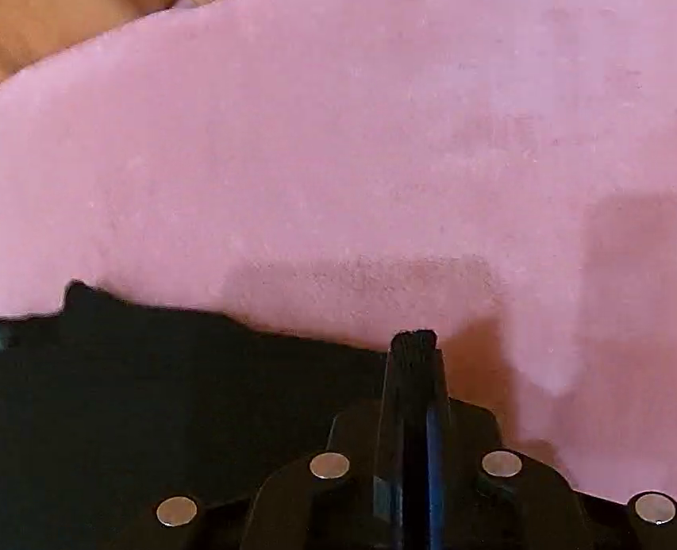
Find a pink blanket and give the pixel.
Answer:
(573, 128)

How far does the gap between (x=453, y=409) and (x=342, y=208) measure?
0.322 ft

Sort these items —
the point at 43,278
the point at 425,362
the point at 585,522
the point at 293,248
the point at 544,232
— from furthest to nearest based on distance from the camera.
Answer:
the point at 43,278 → the point at 293,248 → the point at 544,232 → the point at 425,362 → the point at 585,522

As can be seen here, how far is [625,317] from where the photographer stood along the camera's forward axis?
0.402 ft

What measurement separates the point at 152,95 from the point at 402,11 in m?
0.146

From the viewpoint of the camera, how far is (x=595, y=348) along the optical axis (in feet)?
0.404

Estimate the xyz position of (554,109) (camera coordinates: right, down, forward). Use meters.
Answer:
(0.079, -0.062, 0.161)

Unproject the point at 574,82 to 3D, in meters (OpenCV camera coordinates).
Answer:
(0.089, -0.075, 0.163)

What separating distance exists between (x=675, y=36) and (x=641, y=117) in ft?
0.183

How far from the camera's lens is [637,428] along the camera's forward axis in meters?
0.109

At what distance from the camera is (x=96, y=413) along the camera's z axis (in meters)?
0.172

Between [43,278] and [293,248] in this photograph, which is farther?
[43,278]

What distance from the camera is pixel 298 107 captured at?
207 millimetres

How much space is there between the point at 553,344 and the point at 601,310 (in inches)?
0.70

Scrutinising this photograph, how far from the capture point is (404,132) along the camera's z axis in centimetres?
18.1

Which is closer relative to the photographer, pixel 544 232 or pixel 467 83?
pixel 544 232

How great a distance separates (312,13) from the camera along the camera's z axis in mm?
231

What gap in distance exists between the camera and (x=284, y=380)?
15.2 cm
